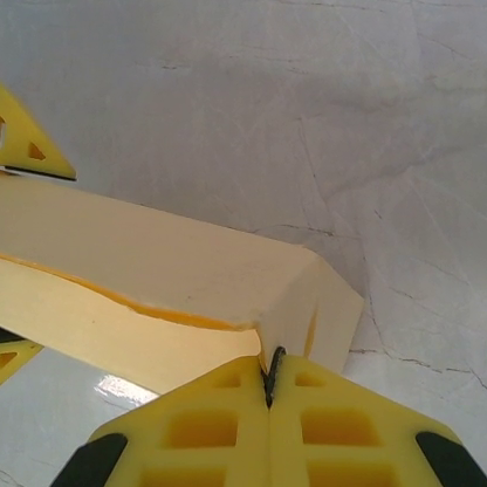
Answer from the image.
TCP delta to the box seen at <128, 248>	3.4 centimetres to the left, 1.5 centimetres up, 2.8 centimetres forward
